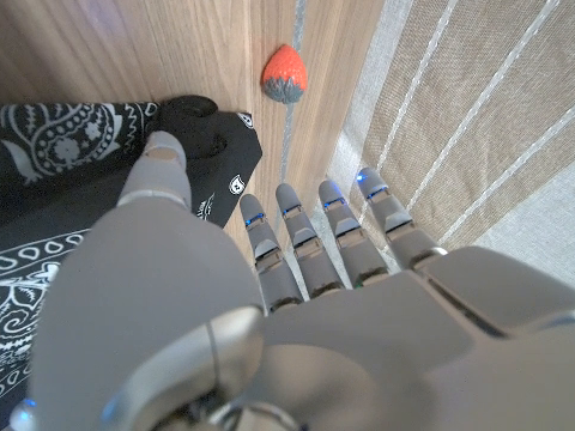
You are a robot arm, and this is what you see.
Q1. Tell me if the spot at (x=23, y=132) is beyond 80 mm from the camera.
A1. yes

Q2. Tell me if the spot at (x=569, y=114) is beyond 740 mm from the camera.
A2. no

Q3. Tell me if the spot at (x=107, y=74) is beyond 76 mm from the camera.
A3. yes

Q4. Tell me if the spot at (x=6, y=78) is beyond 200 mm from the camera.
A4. no

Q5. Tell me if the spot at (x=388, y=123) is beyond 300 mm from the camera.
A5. yes

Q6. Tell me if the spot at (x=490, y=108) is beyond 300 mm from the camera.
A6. yes

